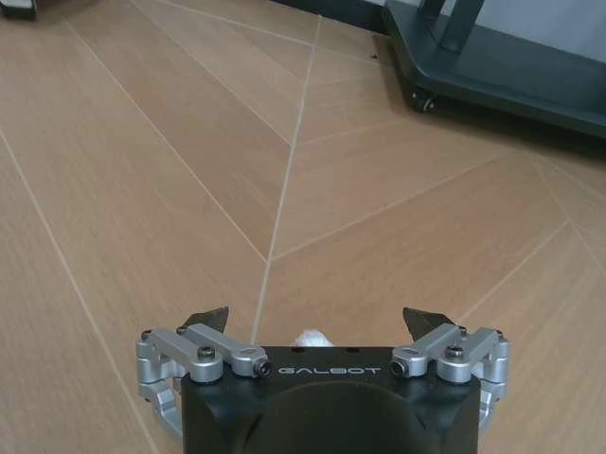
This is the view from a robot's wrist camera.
The depth of the red-and-white scrap at <310, 337> is 281 millimetres.
The depth of the surface at <209, 96> is 514 millimetres.
The depth of the surface at <170, 249> is 314 millimetres.
The depth of the surface at <230, 152> is 431 millimetres.
The depth of the surface at <20, 433> is 203 millimetres.
The depth of the surface at <110, 386> is 229 millimetres.
Out of the surface at <466, 223> and the surface at <112, 351>, closest to the camera is the surface at <112, 351>.
The surface at <466, 223> and the surface at <110, 386> are 403 millimetres apart.
